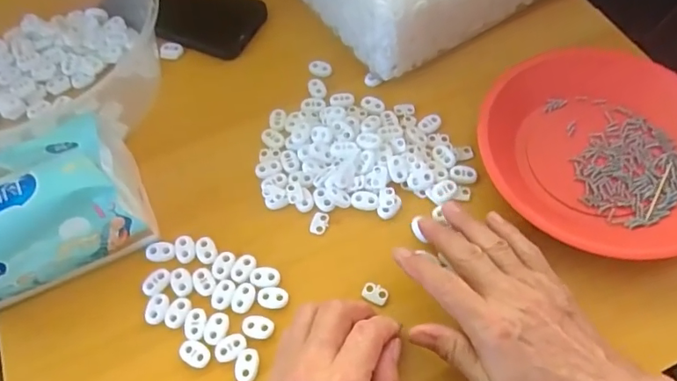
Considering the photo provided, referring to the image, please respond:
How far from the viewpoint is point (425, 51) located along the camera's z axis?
1.475 feet

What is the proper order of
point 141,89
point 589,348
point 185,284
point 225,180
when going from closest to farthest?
point 589,348 < point 185,284 < point 225,180 < point 141,89

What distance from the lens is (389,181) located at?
40.8cm

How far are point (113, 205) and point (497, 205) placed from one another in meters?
0.286

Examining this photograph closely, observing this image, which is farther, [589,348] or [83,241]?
[83,241]

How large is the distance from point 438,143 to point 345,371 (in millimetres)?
218

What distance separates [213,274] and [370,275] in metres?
0.119

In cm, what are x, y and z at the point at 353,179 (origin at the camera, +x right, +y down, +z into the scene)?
(1.2, -0.9, 40.8)

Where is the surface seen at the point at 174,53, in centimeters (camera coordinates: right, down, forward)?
(-16.1, -13.4, 49.2)

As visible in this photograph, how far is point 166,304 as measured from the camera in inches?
14.58

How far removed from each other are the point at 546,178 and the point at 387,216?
0.444ft

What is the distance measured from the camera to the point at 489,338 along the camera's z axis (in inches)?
11.85

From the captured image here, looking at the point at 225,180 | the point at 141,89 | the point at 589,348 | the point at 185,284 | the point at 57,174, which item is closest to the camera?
the point at 589,348

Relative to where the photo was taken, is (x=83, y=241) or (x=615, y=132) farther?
(x=615, y=132)

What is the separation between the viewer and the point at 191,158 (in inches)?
16.96

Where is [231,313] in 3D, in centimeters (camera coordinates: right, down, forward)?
(-7.8, 9.0, 36.6)

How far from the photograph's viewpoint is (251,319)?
362 millimetres

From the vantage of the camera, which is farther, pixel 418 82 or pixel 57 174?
pixel 418 82

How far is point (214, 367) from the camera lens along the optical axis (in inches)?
13.80

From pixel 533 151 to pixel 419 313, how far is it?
0.174 m

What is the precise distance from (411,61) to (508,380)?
27.7 centimetres

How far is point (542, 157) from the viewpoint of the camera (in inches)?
16.64

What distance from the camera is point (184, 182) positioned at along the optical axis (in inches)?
16.54
